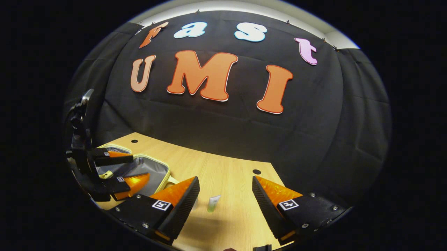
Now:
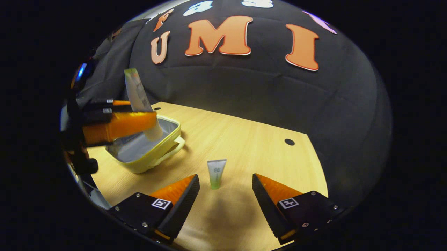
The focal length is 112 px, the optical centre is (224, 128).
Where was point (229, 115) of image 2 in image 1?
[204, 151]
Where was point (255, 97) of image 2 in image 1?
[227, 137]
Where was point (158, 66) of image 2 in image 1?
[136, 95]
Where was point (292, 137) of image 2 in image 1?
[258, 167]
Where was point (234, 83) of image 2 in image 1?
[210, 125]
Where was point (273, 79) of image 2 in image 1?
[244, 123]
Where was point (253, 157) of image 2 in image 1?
[231, 189]
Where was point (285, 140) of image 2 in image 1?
[253, 170]
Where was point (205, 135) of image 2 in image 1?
[188, 173]
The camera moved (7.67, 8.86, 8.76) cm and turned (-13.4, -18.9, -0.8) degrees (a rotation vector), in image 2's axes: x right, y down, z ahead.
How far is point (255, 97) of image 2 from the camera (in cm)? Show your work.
Match in image 1: (227, 137)
Lens distortion: too large to triangulate
Depth by eye: about 52.3 cm
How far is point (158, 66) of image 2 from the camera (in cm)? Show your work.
Match in image 1: (136, 95)
Lens distortion: too large to triangulate
Depth by eye: about 57.7 cm
